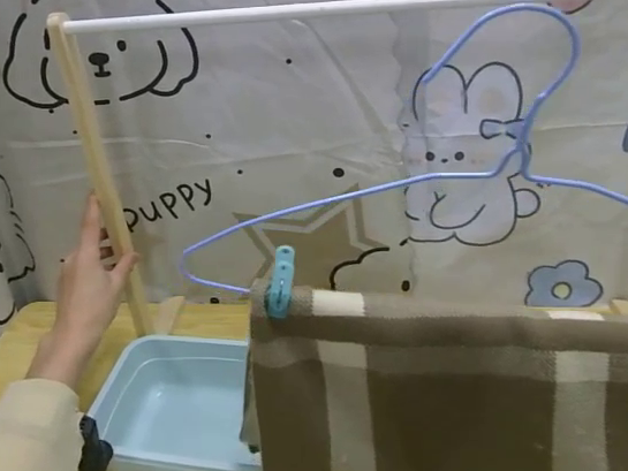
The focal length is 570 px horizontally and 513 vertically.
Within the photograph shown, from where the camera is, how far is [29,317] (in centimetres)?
78.0

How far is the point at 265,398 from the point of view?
16.24 inches

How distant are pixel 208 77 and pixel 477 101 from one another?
12.06 inches

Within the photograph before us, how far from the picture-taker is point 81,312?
509 mm

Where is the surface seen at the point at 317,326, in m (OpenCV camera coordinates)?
(0.001, 0.067, 0.387)

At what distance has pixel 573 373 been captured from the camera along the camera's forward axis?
37.7 centimetres

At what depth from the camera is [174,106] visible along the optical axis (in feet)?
2.141

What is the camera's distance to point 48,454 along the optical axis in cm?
40.3

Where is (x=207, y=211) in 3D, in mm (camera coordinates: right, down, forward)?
(-140, -35, 729)

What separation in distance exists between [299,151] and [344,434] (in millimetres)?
371

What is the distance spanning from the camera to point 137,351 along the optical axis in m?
0.621

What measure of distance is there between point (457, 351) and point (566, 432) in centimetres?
8.8

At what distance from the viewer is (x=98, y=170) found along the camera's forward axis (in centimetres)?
53.8

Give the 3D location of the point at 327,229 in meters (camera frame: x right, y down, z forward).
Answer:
(0.015, -0.009, 0.736)

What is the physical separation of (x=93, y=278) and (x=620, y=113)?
1.957 ft

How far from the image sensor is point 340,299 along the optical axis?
384 millimetres

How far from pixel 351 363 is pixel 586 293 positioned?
50.3 centimetres
